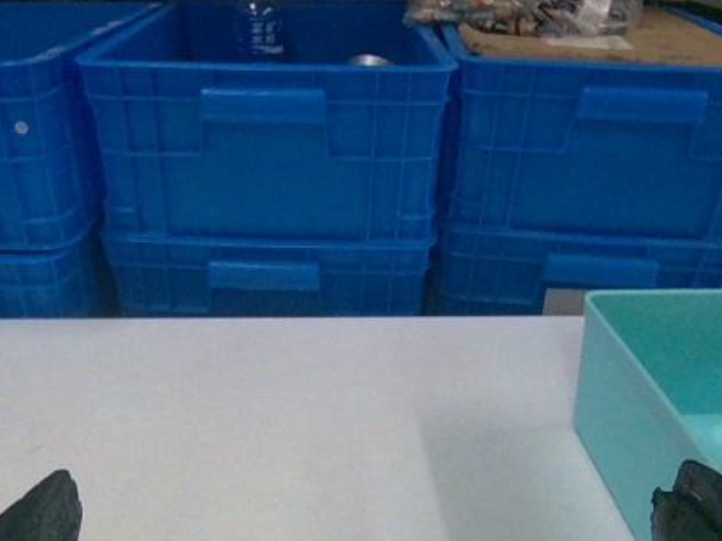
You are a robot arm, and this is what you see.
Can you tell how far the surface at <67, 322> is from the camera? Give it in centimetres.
The depth is 60.4 cm.
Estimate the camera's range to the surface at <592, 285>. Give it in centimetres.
The depth is 70.4 cm.
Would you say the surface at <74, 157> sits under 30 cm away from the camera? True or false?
false
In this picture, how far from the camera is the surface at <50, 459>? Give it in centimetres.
Estimated at 45.7 cm.
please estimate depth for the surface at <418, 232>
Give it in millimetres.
Looks like 660 mm.
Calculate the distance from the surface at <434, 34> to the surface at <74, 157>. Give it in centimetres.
Estimated: 37.7 cm.
